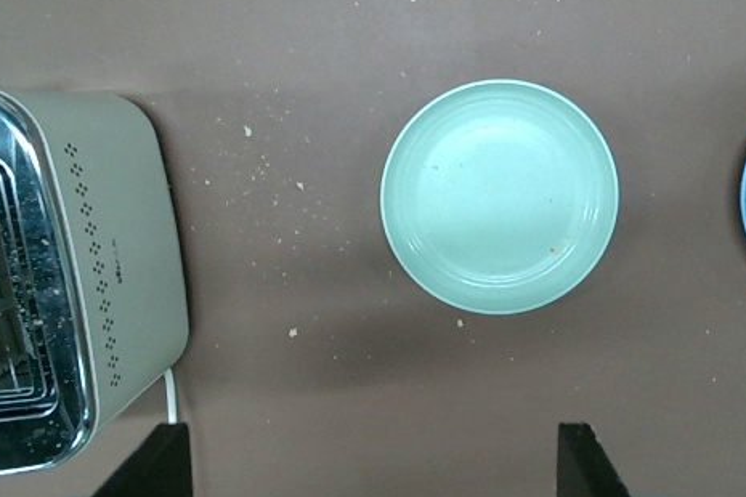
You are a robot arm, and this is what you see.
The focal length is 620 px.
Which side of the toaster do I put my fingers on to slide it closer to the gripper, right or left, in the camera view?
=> left
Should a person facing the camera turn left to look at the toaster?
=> no
